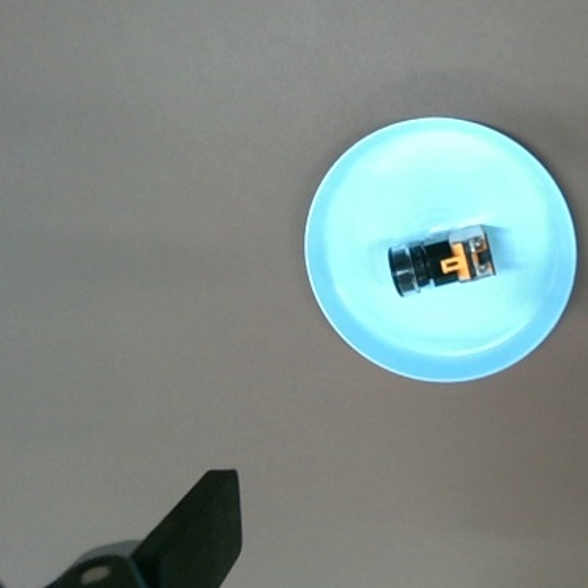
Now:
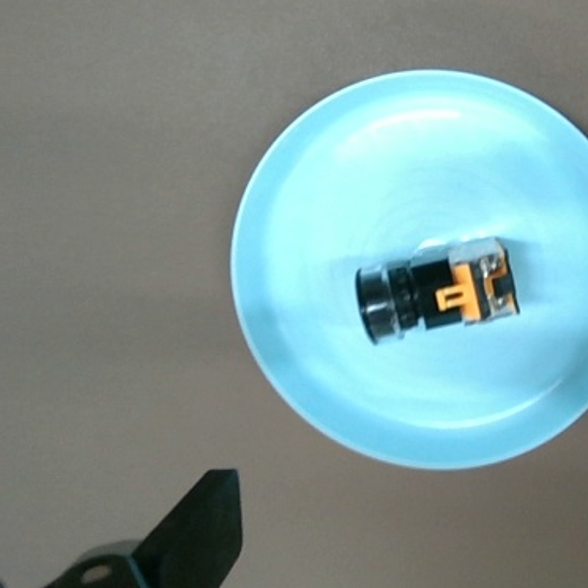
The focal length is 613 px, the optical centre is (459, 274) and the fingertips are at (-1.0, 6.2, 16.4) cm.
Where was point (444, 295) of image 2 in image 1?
[446, 263]
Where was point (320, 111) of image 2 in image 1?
[362, 145]
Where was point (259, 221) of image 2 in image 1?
[322, 218]
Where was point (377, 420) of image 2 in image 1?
[403, 350]
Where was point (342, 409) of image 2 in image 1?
[379, 342]
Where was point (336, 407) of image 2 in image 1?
[375, 341]
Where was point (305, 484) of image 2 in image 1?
[352, 397]
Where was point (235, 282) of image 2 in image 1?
[307, 259]
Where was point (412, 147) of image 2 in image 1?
[424, 166]
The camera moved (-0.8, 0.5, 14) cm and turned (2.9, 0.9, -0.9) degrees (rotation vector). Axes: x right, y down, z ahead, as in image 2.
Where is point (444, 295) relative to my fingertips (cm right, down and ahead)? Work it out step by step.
In image 1: (446, 263)
Lens distortion: small
Without the rotation = (446, 263) rotated by (-2.9, -0.9, 0.9) degrees = (436, 294)
Disparity in x = 436 - 444 = -8 px, too small to triangulate
Estimated depth ~ 25.5 cm
Right of the camera = (x - centre x) * depth / focal length = (444 - 459) * 25.5 / 613 = -0.6 cm
Down from the camera = (y - centre y) * depth / focal length = (295 - 274) * 25.5 / 613 = 0.9 cm
From the fingertips = (right, down, depth) - fingertips = (-0.6, 0.9, 25.5) - (-1.0, 6.2, 16.4) = (0.4, -5.3, 9.1) cm
Between the fingers? no
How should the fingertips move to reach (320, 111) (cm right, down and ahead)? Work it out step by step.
In image 1: (362, 145)
Lens distortion: small
Without the rotation = (362, 145) rotated by (-2.9, -0.9, 0.9) degrees = (355, 175)
Disparity in y = 175 - 111 = 64 px
Pixels from centre = 175 - 274 = -99 px
Depth = (focal length * move down - pixels from centre * move ahead) / disparity = (613 * 0.5 - (-99) * 14) / 64 = (306.5 - (-1386)) / 64 = 1692.5 / 64 = 26.4 cm
Right of the camera = (x - centre x) * depth / focal length = (320 - 459) * 26.4 / 613 = -6.0 cm
Down from the camera = (y - centre y) * depth / focal length = (111 - 274) * 26.4 / 613 = -7.0 cm
From the fingertips = (right, down, depth) - fingertips = (-6.0, -7.0, 26.4) - (-1.0, 6.2, 16.4) = (-5.0, -13.2, 10.0) cm
Between the fingers? no
